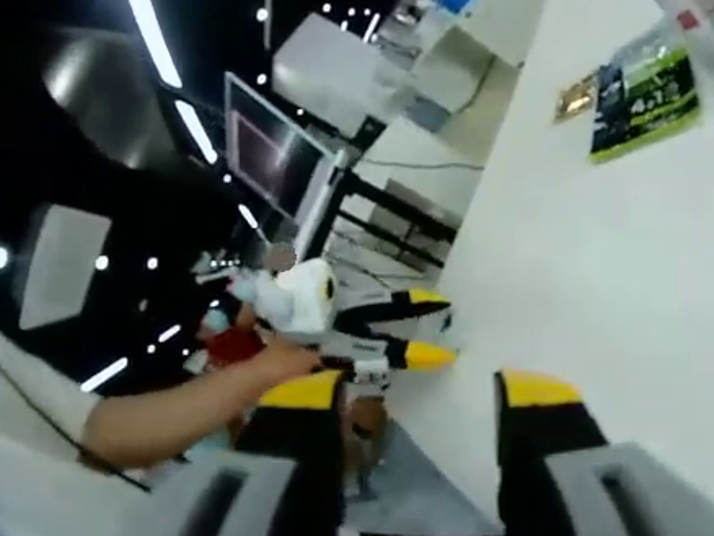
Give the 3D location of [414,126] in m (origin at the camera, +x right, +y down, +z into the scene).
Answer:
(0.336, -0.862, 1.930)

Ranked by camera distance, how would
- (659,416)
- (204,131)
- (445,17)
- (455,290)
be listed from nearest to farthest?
(659,416)
(455,290)
(445,17)
(204,131)

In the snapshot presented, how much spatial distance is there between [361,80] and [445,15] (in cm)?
180.2

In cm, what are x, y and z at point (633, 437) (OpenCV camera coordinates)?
(13.6, 9.7, 11.9)

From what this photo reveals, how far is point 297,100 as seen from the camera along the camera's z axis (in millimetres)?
4439

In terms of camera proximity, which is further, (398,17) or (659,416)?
(398,17)

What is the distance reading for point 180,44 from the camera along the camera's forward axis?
96.01 inches

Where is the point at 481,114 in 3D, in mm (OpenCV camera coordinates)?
(1129, -1419, 2781)

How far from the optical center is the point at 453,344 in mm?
334

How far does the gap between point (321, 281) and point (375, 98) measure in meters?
4.293

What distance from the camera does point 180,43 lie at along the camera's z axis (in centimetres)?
241.8

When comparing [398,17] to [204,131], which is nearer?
[204,131]

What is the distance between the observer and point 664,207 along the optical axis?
0.150 m

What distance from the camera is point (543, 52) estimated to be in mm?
415

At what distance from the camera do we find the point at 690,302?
11.6cm

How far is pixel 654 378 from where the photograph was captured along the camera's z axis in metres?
0.122

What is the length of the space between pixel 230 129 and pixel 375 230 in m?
1.082

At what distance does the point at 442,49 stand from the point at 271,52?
8.439ft

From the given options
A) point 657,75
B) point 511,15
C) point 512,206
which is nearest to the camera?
point 657,75

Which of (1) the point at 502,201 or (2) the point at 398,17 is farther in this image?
(2) the point at 398,17

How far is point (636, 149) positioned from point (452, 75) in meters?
3.544

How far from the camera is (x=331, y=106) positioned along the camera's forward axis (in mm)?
4277

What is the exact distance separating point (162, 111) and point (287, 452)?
637 millimetres
